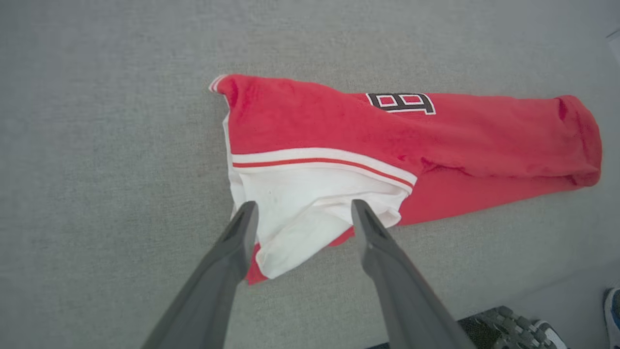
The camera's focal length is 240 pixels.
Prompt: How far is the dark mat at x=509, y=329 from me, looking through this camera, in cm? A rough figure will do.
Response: 25 cm

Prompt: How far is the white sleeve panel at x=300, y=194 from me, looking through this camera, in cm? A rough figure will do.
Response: 20 cm

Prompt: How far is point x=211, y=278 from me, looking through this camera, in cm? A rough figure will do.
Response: 7 cm

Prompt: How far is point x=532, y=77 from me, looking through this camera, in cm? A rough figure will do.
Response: 31 cm

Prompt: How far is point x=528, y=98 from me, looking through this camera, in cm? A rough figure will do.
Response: 30 cm

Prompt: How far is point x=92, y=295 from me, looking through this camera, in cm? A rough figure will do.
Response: 18 cm

